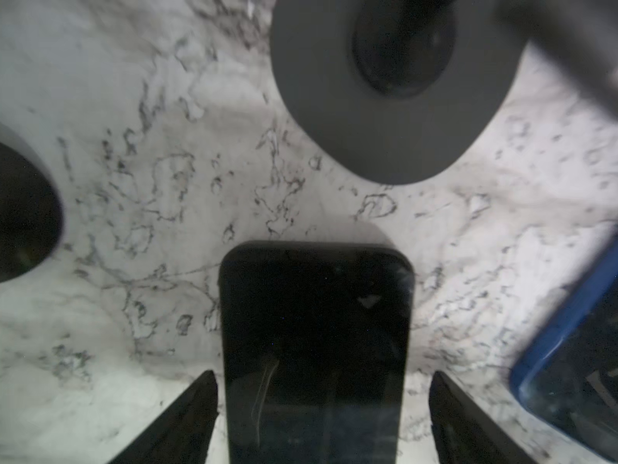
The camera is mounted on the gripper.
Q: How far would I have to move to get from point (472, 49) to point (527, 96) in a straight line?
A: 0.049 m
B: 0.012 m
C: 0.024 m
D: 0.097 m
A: C
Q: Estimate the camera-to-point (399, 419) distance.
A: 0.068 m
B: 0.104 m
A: B
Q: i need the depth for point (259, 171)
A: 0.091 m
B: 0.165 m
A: A
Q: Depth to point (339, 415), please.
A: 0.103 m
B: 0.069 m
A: A
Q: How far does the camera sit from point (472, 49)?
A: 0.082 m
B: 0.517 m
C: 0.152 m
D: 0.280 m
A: A
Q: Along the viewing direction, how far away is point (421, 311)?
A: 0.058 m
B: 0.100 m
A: B
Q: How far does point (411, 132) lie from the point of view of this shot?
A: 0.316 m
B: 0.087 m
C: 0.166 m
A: B
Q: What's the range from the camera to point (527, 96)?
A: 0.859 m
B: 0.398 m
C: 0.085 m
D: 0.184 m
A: C
